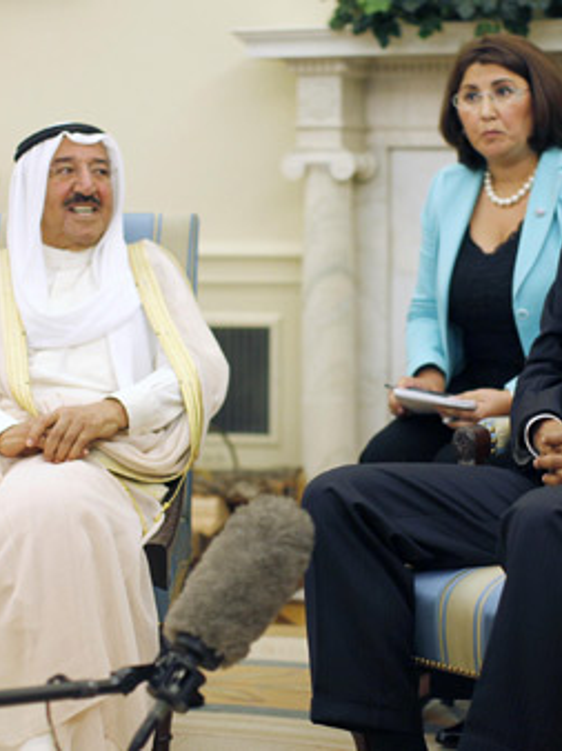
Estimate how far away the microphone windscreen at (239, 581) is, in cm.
140.6
